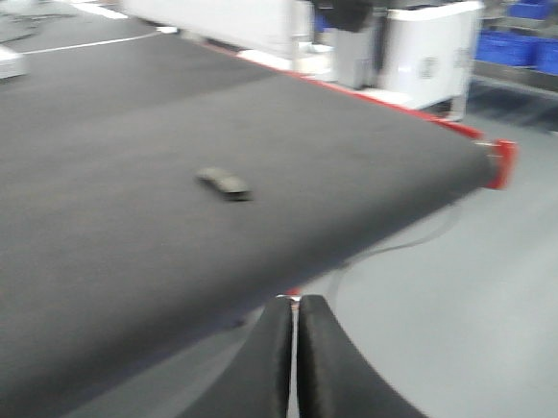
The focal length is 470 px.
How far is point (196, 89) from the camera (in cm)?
113.9
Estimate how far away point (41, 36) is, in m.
1.702
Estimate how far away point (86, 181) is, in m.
0.729
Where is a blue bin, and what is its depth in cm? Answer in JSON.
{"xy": [509, 48], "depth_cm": 306.0}
